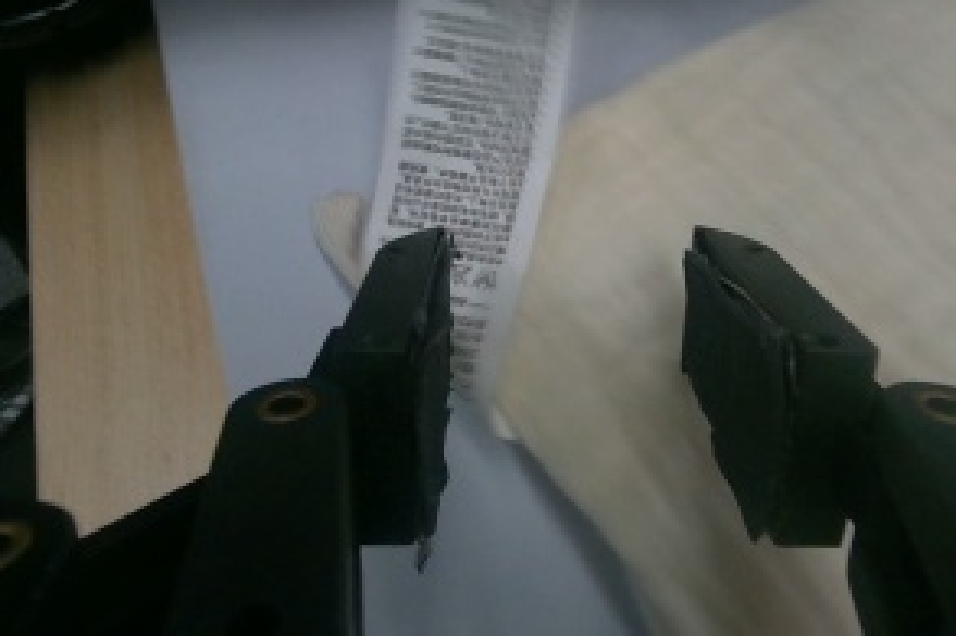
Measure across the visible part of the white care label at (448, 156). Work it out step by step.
Actual size ≈ 3.7 cm
Opposite edges: (384, 145), (548, 175)
Apparent size = √((548 − 384)² + (175 − 145)²) = 167 px
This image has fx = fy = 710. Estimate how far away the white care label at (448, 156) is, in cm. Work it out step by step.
Distance from the camera = focal length × actual size / apparent size = 710 × 3.7 / 167 = 15.7 cm
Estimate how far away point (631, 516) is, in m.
0.113
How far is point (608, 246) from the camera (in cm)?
13.5
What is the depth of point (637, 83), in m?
0.152
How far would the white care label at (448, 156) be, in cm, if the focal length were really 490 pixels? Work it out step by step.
Distance from the camera = focal length × actual size / apparent size = 490 × 3.7 / 167 = 10.9 cm
